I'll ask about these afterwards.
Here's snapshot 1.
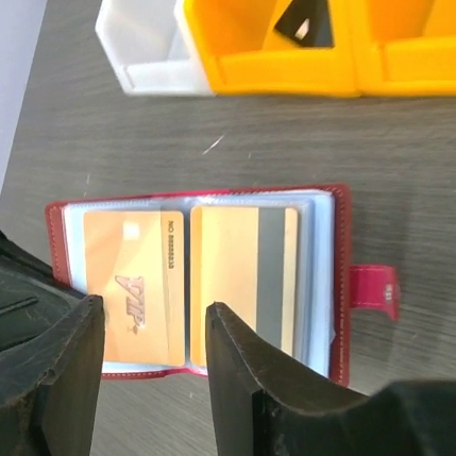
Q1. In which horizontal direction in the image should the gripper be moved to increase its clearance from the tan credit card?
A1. Right.

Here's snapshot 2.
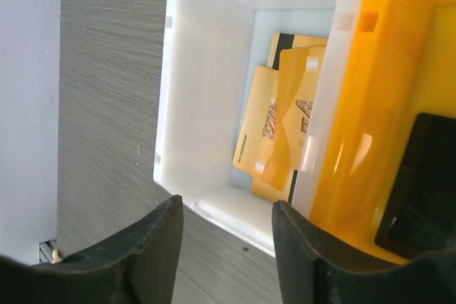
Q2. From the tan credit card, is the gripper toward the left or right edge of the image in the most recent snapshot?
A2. Left.

